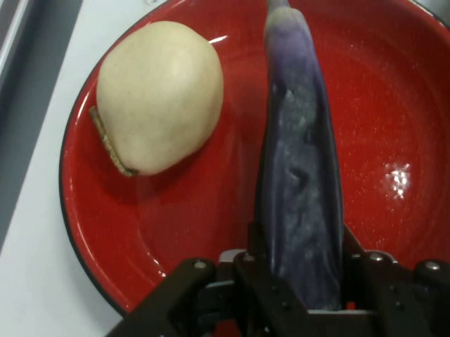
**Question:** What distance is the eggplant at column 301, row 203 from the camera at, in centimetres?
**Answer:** 16.0

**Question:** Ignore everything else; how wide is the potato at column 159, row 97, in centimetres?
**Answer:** 8.1

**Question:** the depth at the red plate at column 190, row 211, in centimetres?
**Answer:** 26.2

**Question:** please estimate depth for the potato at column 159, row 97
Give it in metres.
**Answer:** 0.225

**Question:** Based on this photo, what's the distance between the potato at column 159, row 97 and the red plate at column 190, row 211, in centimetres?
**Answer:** 7.5

